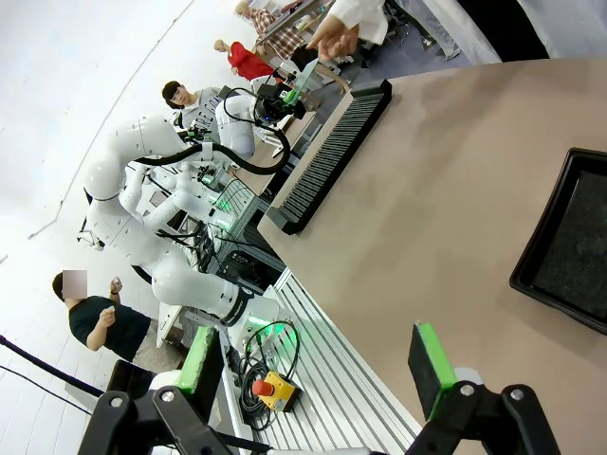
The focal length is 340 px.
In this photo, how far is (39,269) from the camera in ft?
10.585

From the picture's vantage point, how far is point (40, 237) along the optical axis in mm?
3740

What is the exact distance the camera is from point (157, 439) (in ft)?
0.305

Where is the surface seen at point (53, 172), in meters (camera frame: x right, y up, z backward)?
(-3.773, 0.919, -4.094)

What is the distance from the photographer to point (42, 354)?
7.543 feet

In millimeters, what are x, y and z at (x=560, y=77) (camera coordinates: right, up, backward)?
(410, 252, -395)

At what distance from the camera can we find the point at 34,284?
9.732 feet

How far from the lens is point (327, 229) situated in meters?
0.763

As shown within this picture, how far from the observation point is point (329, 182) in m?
0.848

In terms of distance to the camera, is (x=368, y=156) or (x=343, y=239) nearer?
(x=343, y=239)

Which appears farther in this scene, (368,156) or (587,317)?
(368,156)

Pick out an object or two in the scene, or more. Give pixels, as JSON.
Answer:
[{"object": "PCB", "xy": [304, 79]}]

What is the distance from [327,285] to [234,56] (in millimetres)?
4347

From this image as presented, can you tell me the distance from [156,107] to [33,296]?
306.4 cm

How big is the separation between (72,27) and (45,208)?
9.022ft

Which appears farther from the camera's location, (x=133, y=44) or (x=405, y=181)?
(x=133, y=44)

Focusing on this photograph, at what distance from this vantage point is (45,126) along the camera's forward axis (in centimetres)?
378.6

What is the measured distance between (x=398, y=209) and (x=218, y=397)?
0.783 meters
